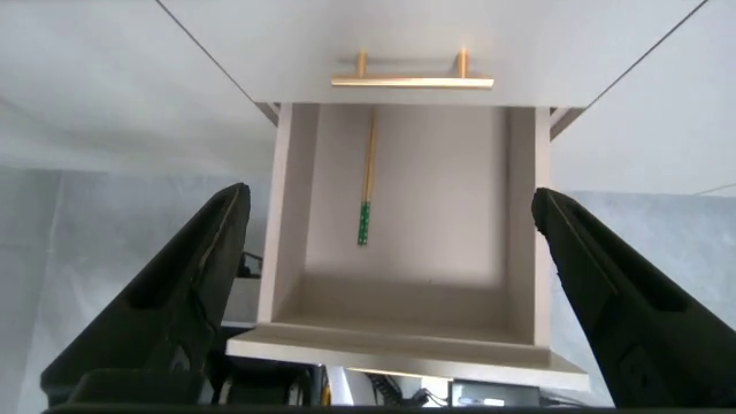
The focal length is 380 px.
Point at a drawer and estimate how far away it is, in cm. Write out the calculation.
Pixel: (556, 47)
Endpoints: (211, 53), (644, 53)
Span in pixels = 644 - 211 = 433 px
True span: about 34.2 cm
Depth = focal length * true span / span in pixels = 380 * 34.2 / 433 = 30.0 cm
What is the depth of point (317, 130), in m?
0.628
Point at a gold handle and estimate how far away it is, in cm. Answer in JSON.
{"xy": [464, 81], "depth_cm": 32.3}
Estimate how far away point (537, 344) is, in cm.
43.0
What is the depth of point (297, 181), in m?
0.542
